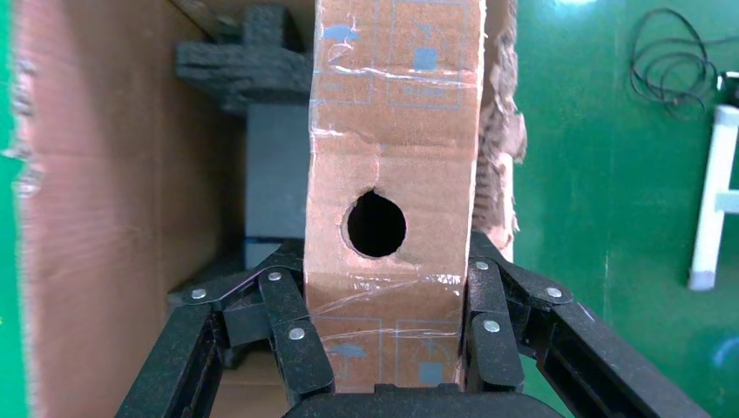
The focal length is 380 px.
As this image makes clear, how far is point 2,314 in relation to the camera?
428mm

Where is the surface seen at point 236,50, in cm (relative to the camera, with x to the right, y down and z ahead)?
(-10.5, -12.6, 29.4)

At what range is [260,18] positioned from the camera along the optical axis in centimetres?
29.5

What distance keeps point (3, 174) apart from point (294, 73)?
1.191 ft

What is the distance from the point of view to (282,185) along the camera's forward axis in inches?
18.92

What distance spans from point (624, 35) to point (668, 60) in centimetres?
6.8

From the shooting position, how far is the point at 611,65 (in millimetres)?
486

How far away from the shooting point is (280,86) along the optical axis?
12.00 inches

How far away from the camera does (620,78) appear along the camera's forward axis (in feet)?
1.601

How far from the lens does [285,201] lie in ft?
1.583

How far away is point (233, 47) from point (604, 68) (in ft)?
1.489

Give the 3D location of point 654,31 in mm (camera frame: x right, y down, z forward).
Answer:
(364, -234, 484)

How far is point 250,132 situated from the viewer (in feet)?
1.543
